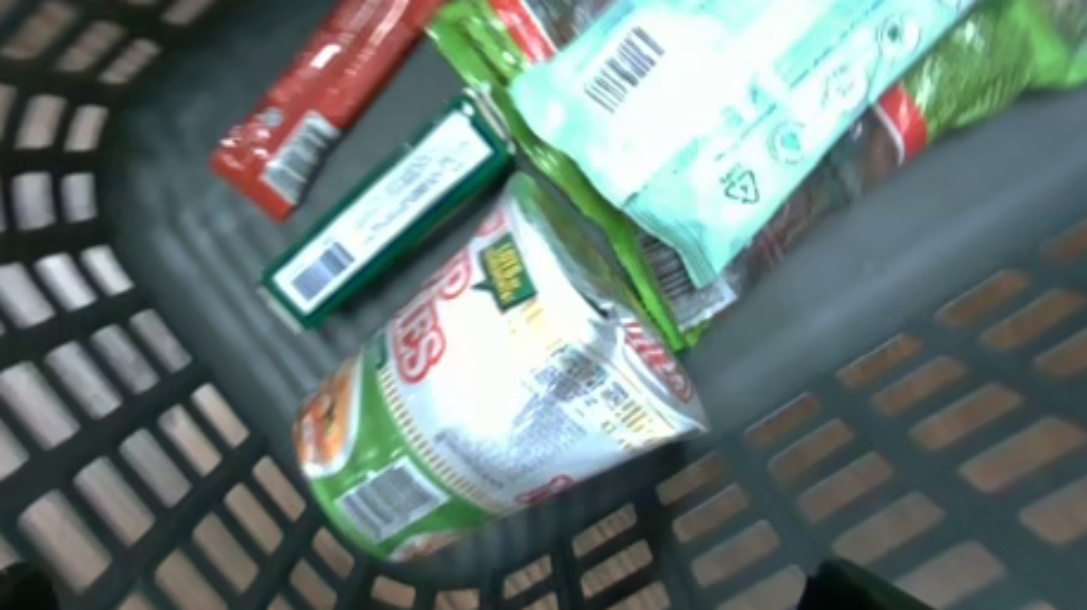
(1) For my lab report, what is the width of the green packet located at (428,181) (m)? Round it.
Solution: 0.03 m.
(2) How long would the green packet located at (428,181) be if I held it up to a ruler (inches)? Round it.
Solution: 4 in.
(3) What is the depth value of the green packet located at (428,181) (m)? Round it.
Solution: 0.25 m.
